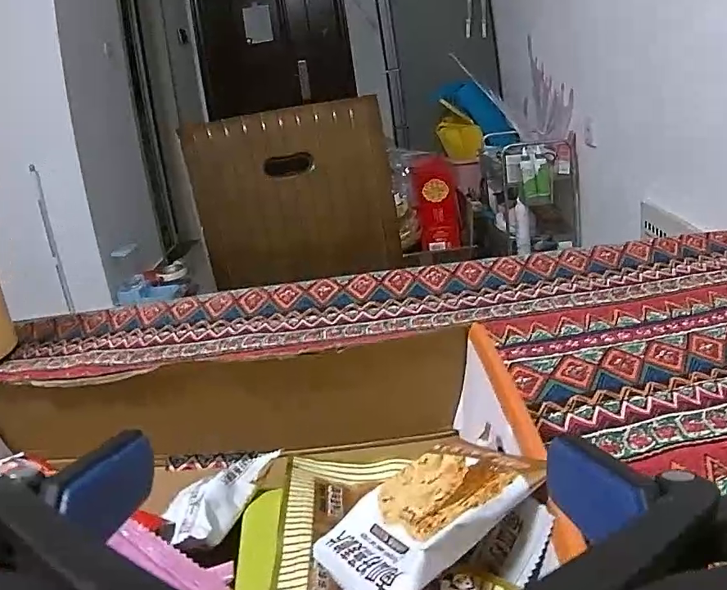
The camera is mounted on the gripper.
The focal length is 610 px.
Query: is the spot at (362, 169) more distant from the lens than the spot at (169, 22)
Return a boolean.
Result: False
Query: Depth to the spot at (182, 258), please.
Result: 362.9 cm.
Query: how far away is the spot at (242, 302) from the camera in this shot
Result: 60.4 cm.
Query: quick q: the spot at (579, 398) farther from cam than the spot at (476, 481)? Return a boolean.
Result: True
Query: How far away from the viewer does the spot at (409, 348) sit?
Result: 33.0 cm.
